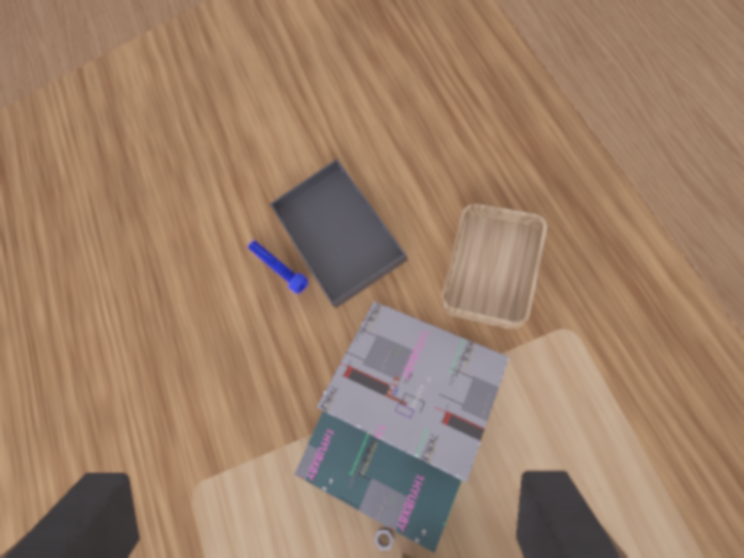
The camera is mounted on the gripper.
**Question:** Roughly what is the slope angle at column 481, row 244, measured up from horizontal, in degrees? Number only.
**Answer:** 0

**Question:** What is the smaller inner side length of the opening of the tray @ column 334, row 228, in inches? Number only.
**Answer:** 2

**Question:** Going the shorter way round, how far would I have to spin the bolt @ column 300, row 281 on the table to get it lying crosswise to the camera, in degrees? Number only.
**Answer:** 40

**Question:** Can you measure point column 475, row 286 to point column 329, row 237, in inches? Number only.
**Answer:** 4

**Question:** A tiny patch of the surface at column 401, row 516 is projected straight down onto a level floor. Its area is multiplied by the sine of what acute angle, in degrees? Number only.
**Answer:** 90

